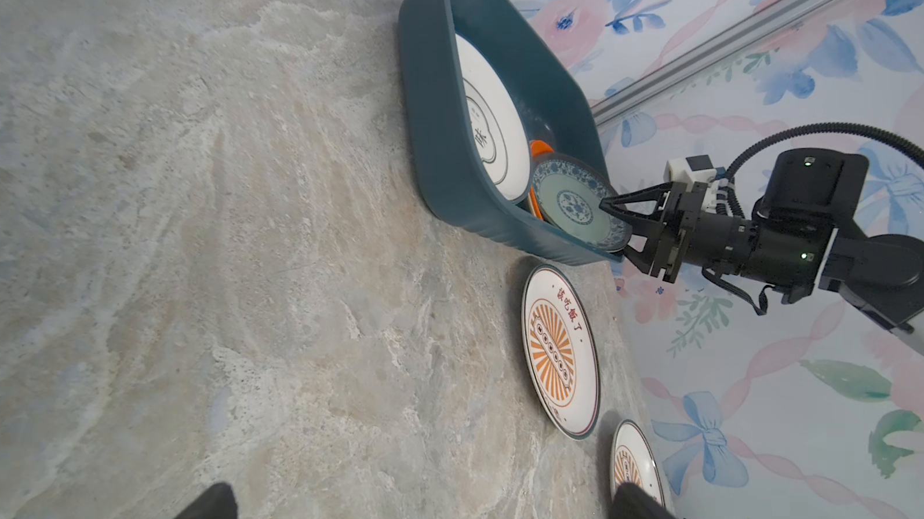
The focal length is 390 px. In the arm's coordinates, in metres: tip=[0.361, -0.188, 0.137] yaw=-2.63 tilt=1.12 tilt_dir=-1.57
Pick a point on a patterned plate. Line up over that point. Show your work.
Patterned plate: pixel (559, 344)
Going straight down, the gripper lands at: (223, 491)
Error right in the picture ≈ 0.348 m
Error up in the picture ≈ 0.133 m
Picture right, in the arm's axes = (cos(yaw), sin(yaw)) = (cos(-2.63), sin(-2.63)) = (-0.872, -0.490)
Picture up, in the arm's axes = (-sin(yaw), cos(yaw)) = (0.490, -0.872)
Move = error right × picture right + error up × picture up = 0.348 × (-0.872, -0.490) + 0.133 × (0.490, -0.872) = (-0.238, -0.286) m
New position = tip + move = (0.361, -0.188) + (-0.238, -0.286) = (0.123, -0.474) m
Distance to move = √((-0.238)² + (-0.286)²) = 0.372 m
Lined up before the move (within 0.02 m)? 0.372 ≥ 0.02, so no
